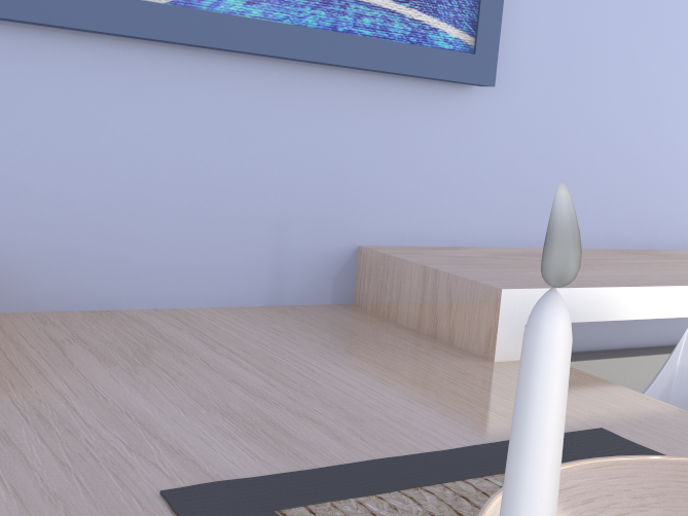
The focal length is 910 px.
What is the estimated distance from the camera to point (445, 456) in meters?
1.03

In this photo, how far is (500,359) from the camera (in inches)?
59.2

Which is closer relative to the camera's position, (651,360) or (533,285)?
(533,285)

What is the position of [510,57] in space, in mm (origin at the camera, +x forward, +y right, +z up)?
(1989, 370, 446)

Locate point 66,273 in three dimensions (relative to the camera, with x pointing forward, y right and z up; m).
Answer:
(1.59, -0.47, -0.03)

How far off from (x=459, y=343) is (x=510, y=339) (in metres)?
0.11

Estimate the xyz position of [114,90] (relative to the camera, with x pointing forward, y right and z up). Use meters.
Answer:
(1.58, -0.39, 0.29)

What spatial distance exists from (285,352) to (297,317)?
269mm

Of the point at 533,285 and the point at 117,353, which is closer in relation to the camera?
the point at 117,353

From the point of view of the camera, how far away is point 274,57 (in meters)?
1.66

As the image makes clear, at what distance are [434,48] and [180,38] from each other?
0.53 m

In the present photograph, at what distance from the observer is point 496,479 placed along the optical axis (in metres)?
0.98

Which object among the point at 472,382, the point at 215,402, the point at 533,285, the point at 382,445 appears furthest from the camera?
the point at 533,285

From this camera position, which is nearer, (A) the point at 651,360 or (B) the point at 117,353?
(B) the point at 117,353

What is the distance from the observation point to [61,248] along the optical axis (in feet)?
5.19

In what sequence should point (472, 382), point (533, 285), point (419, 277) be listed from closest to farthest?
1. point (472, 382)
2. point (533, 285)
3. point (419, 277)

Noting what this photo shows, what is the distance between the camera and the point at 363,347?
152 cm

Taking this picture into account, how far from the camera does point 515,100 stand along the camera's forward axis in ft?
6.62

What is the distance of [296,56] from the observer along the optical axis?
5.43ft

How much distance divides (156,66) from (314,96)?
31 centimetres

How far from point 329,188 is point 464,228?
14.0 inches

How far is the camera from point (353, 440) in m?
1.07

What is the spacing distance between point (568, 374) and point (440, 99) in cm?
166
